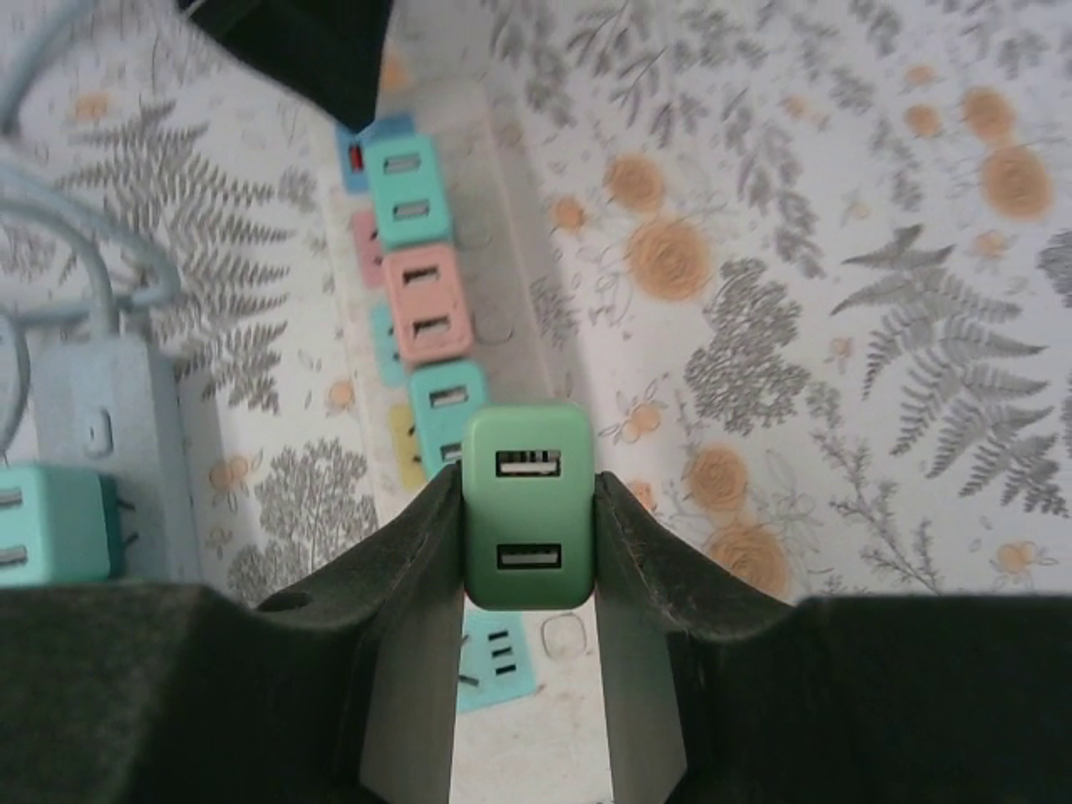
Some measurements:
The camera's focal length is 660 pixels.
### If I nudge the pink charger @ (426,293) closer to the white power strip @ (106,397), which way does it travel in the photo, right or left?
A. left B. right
A

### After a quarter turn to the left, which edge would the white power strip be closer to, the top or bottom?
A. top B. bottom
B

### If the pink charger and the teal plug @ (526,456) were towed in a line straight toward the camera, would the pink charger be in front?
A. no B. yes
A

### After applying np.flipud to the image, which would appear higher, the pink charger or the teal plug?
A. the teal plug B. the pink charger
A

